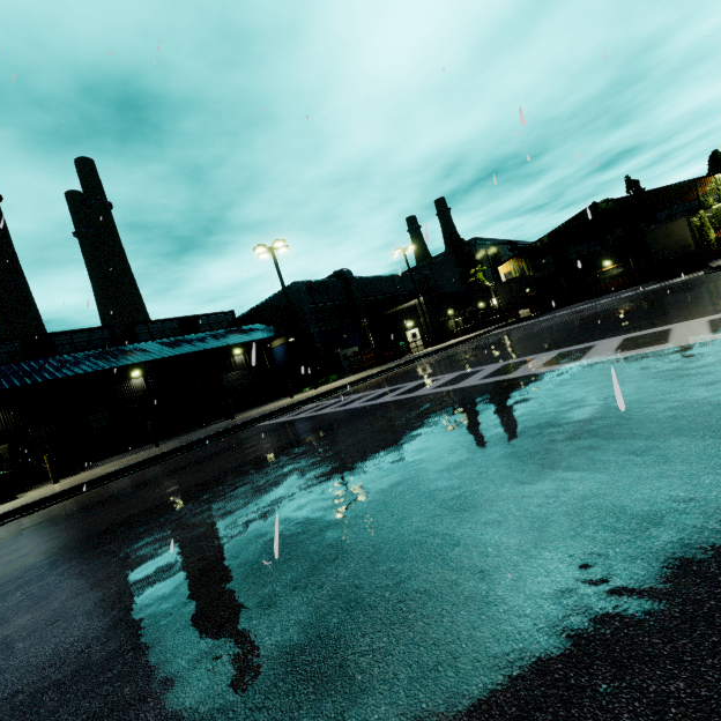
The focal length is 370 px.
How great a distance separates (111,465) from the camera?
15067 millimetres

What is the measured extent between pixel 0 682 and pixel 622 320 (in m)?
14.6

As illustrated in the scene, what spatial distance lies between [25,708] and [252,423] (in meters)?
13.9

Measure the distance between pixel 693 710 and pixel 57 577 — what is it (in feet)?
18.8

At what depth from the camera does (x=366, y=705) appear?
152 centimetres

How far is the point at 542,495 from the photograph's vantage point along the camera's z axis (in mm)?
2733

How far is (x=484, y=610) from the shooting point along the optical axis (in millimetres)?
1821

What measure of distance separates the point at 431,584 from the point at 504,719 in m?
0.84

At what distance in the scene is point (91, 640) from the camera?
269 centimetres

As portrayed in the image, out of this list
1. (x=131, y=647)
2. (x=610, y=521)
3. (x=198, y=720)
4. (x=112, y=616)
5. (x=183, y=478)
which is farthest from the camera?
(x=183, y=478)

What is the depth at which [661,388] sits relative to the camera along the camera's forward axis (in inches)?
167

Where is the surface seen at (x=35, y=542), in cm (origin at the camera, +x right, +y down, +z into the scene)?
(-572, 321, 650)

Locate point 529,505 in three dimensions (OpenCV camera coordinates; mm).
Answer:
(1213, 1041, 2647)

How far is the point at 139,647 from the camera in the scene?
242 centimetres

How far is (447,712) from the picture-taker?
54.8 inches

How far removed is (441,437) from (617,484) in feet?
8.53

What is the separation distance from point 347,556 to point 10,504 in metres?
14.8

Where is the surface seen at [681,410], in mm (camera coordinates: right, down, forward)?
(2998, 473, 3456)

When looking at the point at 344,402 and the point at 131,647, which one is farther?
the point at 344,402

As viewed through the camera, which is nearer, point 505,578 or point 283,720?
point 283,720

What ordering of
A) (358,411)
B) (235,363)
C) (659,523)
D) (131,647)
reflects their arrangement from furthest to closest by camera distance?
1. (235,363)
2. (358,411)
3. (131,647)
4. (659,523)

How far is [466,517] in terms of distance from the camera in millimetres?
2762

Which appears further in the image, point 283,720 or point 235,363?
point 235,363
